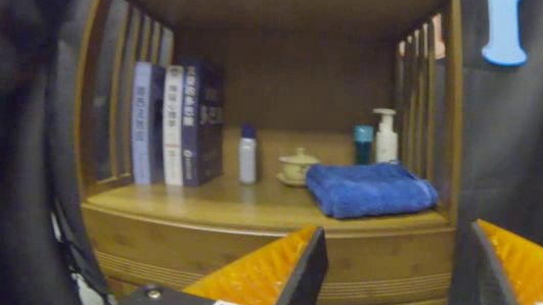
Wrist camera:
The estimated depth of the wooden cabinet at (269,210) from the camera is 504 mm.
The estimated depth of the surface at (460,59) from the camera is 389 mm.
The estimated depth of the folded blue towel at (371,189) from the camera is 444 mm.
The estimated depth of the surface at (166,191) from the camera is 593 mm.
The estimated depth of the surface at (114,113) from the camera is 538 mm.
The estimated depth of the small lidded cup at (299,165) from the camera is 648 mm.
